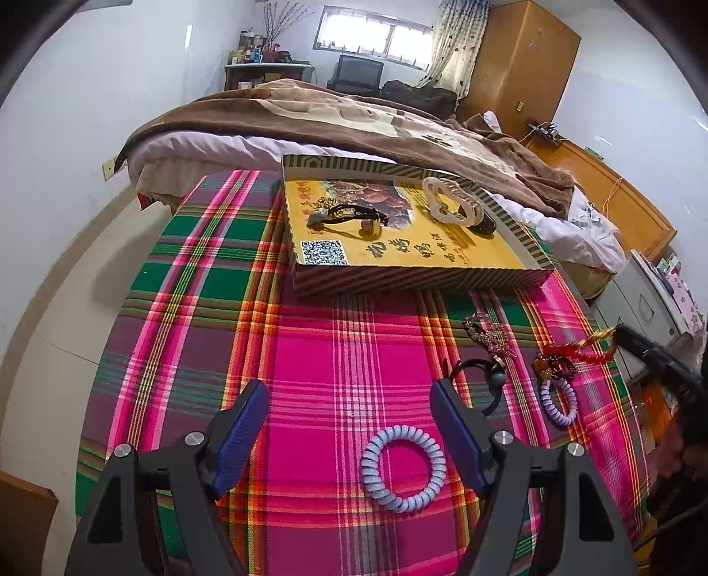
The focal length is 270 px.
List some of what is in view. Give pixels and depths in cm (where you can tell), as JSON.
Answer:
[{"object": "lilac coil hair tie", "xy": [402, 469]}, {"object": "brown blanket", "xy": [354, 115], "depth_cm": 87.4}, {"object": "red tasselled charm", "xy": [575, 352], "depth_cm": 21.3}, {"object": "cabinet", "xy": [650, 306]}, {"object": "white clip", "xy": [446, 199]}, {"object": "yellow box tray", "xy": [441, 276], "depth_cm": 22.8}]

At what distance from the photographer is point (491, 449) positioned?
69mm

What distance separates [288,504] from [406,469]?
0.240 ft

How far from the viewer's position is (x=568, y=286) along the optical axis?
341 mm

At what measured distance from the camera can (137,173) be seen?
19.70 inches

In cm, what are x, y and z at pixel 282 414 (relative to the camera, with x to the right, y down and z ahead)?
(-4.1, 6.2, 15.2)

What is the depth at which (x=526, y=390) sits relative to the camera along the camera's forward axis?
7.76 inches

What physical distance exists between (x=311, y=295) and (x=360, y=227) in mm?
112

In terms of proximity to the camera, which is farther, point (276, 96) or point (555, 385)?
point (276, 96)

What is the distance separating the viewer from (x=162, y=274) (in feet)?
0.641

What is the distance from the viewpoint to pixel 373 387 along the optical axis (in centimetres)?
17.6

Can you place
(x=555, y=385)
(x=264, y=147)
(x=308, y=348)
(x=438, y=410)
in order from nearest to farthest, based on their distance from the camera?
(x=438, y=410)
(x=308, y=348)
(x=555, y=385)
(x=264, y=147)

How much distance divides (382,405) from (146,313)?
0.190 metres

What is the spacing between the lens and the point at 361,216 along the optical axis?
0.939 feet

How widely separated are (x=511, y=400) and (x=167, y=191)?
2.621 ft

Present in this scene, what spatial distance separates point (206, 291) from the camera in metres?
0.196

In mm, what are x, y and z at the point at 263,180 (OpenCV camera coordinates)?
(-120, -175, 327)
